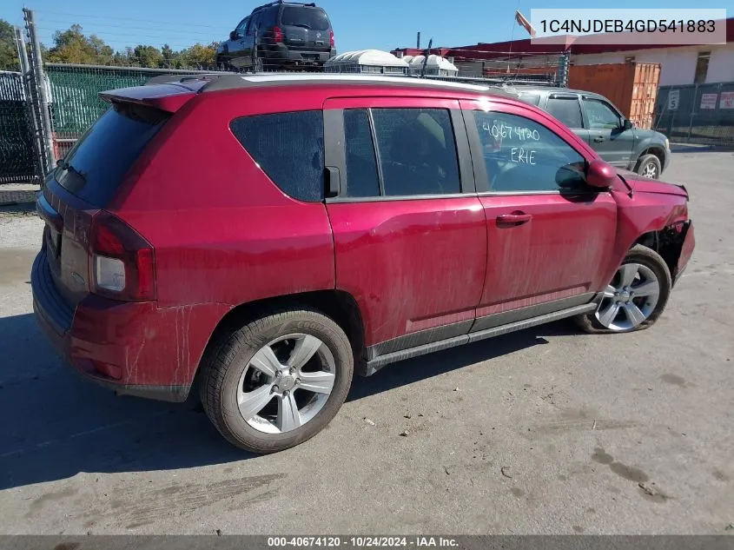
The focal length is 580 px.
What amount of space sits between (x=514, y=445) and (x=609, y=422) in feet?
2.19

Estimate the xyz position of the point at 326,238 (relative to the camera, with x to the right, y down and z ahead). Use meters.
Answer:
(-0.20, -0.18, 2.90)

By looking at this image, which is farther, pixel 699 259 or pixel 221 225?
pixel 699 259

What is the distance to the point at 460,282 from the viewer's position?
3453 mm

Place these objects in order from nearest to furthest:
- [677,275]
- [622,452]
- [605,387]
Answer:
[622,452]
[605,387]
[677,275]

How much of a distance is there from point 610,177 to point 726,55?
1293 inches

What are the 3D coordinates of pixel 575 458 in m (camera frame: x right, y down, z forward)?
(1.12, 0.98, 3.10)

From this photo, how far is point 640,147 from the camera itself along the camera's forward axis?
11586 mm

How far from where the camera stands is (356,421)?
3439 millimetres

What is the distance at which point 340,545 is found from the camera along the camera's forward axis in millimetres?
2500

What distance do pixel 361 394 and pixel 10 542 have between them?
2003 mm

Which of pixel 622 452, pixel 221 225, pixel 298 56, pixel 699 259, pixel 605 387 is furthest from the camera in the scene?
pixel 298 56

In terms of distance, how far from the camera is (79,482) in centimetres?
285

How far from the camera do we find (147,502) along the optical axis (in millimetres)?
2717

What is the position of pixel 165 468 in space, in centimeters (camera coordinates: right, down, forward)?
(-104, 100, 297)

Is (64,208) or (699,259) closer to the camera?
(64,208)

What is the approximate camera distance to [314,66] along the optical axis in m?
14.8

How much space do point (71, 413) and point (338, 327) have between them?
1.72 m

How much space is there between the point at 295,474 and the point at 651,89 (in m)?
22.9

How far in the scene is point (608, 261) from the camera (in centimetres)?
417

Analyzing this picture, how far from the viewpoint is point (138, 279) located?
252 centimetres

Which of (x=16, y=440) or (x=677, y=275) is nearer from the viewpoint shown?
(x=16, y=440)

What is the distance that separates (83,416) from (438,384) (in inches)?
86.5
